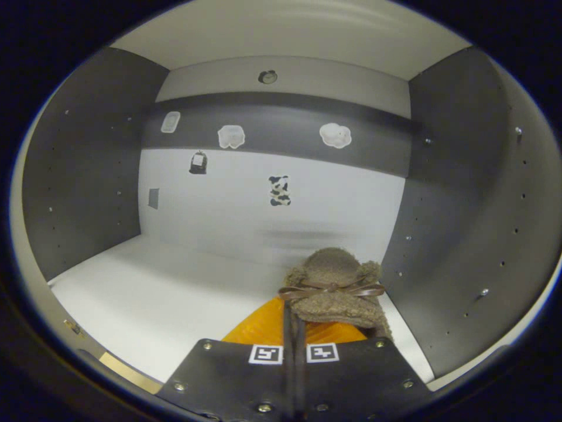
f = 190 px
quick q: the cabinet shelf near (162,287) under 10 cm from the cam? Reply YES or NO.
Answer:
NO
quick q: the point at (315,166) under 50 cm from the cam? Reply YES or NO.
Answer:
YES
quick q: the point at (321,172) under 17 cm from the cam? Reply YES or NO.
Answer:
NO
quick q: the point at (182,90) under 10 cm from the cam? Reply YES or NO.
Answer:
NO
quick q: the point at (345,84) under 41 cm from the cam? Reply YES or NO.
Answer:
YES
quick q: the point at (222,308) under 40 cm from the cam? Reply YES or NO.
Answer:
YES
